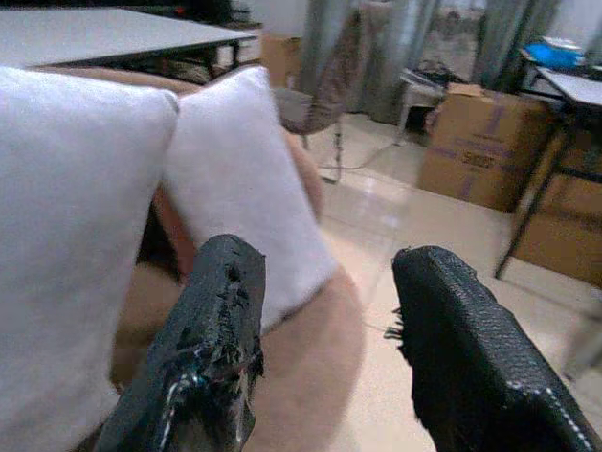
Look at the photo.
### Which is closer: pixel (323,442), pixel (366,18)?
Pixel (323,442).

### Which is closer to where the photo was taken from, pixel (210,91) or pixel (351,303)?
Pixel (210,91).

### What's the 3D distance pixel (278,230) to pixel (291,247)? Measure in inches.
1.5 inches.

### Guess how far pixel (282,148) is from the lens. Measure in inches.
25.6 inches.

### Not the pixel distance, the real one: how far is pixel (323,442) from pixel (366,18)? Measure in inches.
50.7 inches.

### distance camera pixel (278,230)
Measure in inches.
24.0 inches.

